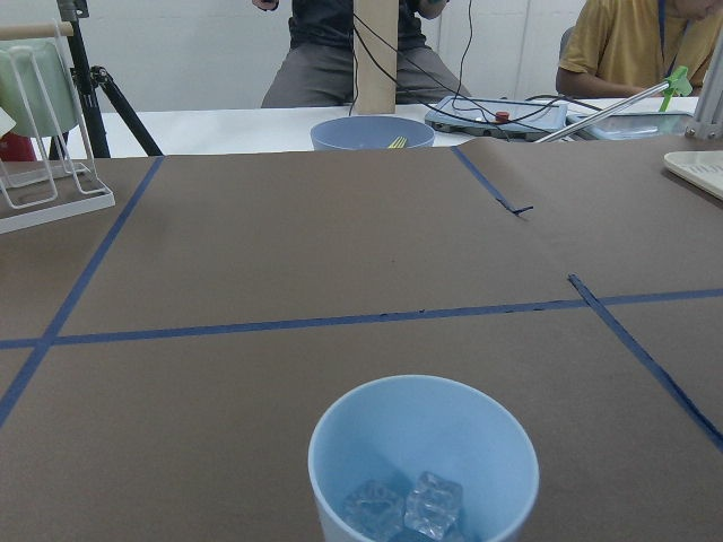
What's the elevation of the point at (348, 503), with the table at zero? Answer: Its height is 40 mm.
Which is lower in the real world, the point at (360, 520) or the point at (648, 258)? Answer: It's the point at (648, 258).
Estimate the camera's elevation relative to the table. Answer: The camera is at 227 mm.
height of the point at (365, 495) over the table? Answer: It's 39 mm up.
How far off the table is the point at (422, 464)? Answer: Its height is 46 mm.
